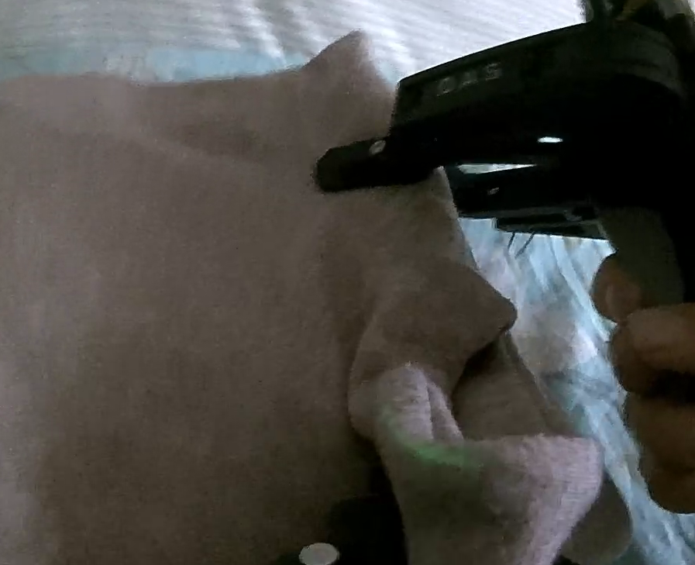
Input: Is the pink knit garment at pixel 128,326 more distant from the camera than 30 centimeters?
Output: No
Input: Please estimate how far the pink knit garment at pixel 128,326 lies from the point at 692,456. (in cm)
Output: 17.3
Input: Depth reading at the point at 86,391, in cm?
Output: 12.8
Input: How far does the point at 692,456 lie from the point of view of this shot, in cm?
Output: 9.6
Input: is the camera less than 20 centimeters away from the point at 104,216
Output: Yes
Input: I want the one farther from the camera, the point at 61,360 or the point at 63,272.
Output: point at 63,272
